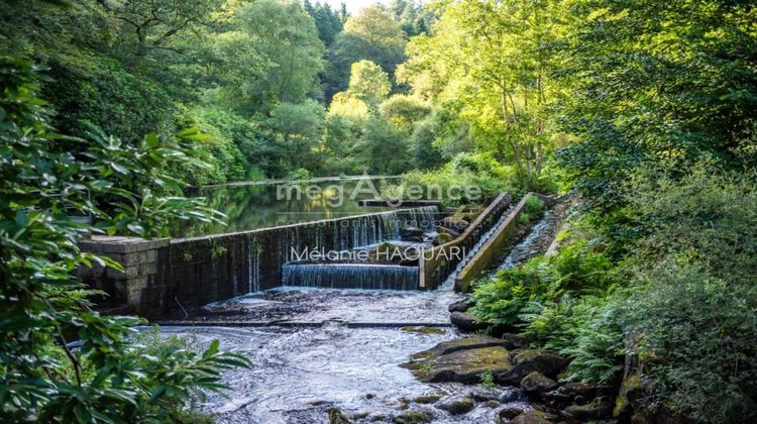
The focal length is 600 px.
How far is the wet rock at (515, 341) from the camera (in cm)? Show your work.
Opposite edges: (501, 338), (527, 341)
True size ≈ 33.6 cm
Size in the image = sqrt((527 - 501)^2 + (341 - 338)^2) = 26 px
Depth = focal length * true size / size in the image = 600 * 33.6 / 26 = 775.4 cm
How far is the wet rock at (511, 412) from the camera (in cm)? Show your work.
Opposite edges: (498, 416), (523, 410)
True size ≈ 24.7 cm
Size in the image = sqrt((523 - 498)^2 + (416 - 410)^2) = 26 px
Depth = focal length * true size / size in the image = 600 * 24.7 / 26 = 570.0 cm
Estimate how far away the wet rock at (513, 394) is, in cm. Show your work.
Opposite edges: (498, 399), (525, 394)
True size ≈ 28.4 cm
Size in the image = sqrt((525 - 498)^2 + (399 - 394)^2) = 27 px
Depth = focal length * true size / size in the image = 600 * 28.4 / 27 = 631.1 cm
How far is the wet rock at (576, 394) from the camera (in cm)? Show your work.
Opposite edges: (559, 390), (596, 394)
True size ≈ 37.4 cm
Size in the image = sqrt((596 - 559)^2 + (394 - 390)^2) = 37 px
Depth = focal length * true size / size in the image = 600 * 37.4 / 37 = 606.5 cm
